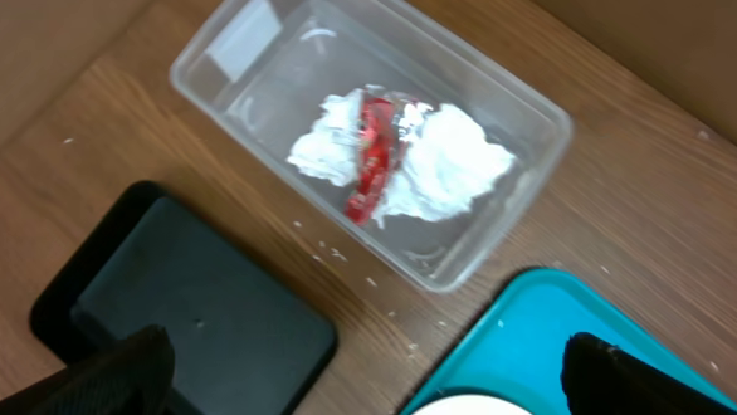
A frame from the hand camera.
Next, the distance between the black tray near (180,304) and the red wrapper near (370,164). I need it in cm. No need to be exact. About 25 cm apart.
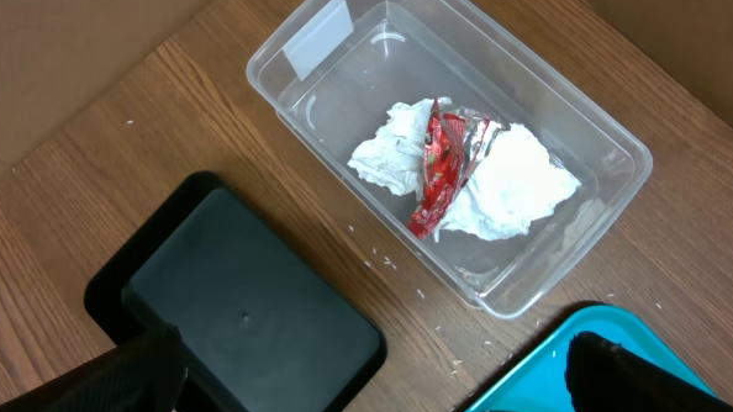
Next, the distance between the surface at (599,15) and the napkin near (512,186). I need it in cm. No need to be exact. About 24 cm apart.
